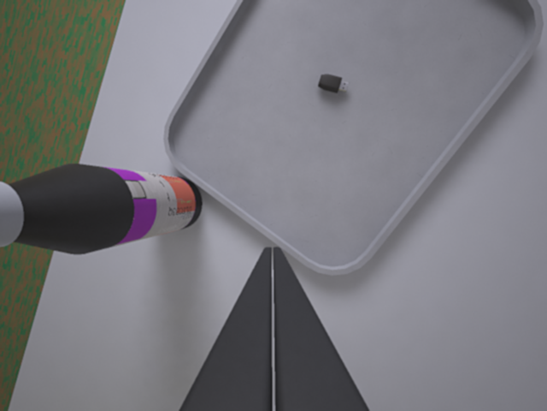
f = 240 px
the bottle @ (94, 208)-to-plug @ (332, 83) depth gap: 0.080 m
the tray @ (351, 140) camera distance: 0.220 m
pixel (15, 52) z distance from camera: 1.007 m
